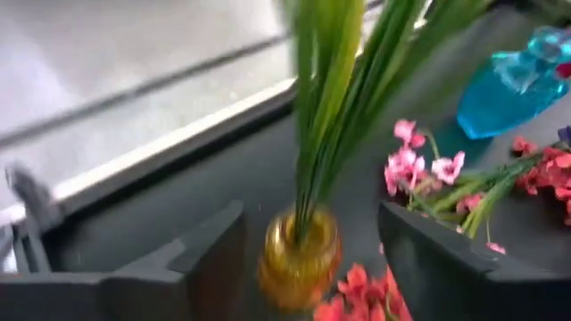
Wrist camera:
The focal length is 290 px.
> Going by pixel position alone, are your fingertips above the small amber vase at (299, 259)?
yes
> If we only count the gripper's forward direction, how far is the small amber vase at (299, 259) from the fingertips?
55mm
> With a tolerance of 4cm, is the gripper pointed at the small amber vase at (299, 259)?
no
